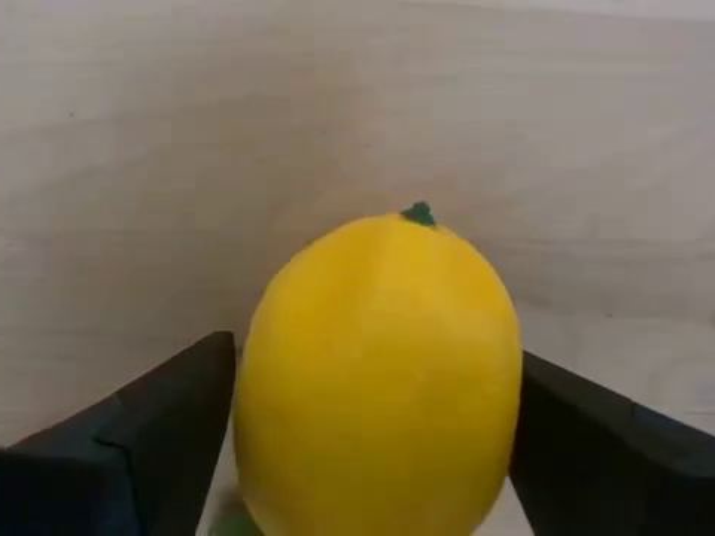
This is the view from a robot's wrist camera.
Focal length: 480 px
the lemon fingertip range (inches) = 1.2
